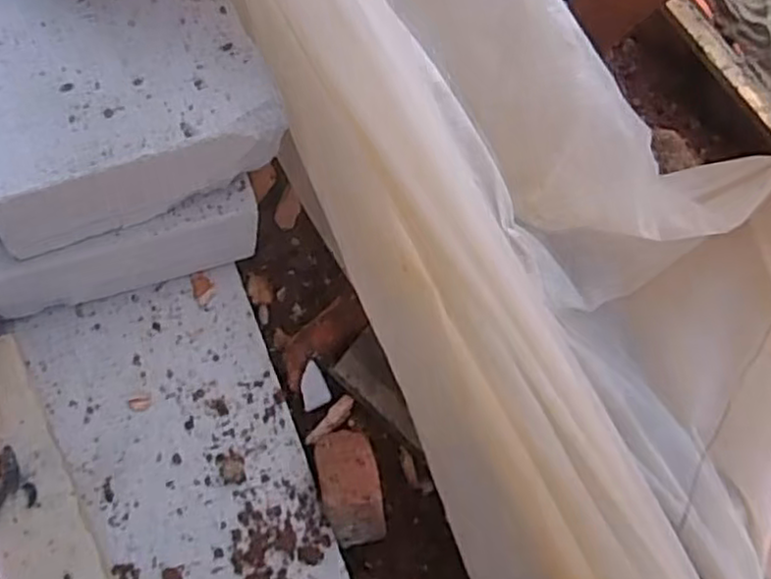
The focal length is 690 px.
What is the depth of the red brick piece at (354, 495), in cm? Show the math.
Edges: (338, 430), (361, 545)
Physical span ≈ 8.2 cm
Apparent span = √((361 − 338)² + (545 − 430)²) = 117 px
Depth = focal length × physical span ÷ apparent span = 690 × 8.2 ÷ 117 = 48.4 cm
